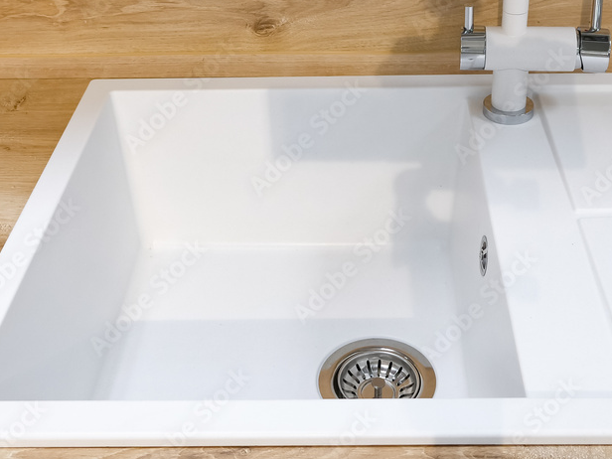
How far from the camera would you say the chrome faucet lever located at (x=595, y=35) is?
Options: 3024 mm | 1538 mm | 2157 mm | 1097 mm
1097 mm

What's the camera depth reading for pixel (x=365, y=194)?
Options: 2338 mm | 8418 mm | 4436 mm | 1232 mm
1232 mm

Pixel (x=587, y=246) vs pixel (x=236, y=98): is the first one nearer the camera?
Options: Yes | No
Yes

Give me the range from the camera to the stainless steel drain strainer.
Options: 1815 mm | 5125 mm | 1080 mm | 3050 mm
1080 mm

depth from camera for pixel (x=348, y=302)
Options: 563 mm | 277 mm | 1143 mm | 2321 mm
1143 mm

